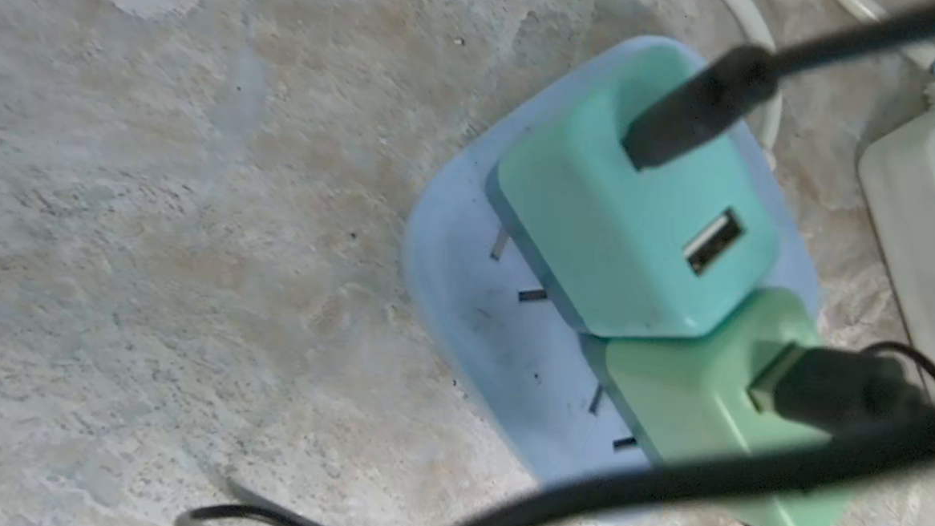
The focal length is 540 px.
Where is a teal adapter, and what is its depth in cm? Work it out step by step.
Pixel: (652, 249)
Edges: (573, 102), (714, 327)
Size in the image = √((714 - 573)² + (327 - 102)²) = 266 px
Real size ≈ 3.9 cm
Depth = focal length × real size / size in the image = 540 × 3.9 / 266 = 7.9 cm
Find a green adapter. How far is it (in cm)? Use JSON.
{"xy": [678, 382], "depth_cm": 9.2}
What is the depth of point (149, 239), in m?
0.124
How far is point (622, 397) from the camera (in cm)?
12.5
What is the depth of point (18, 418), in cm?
11.7
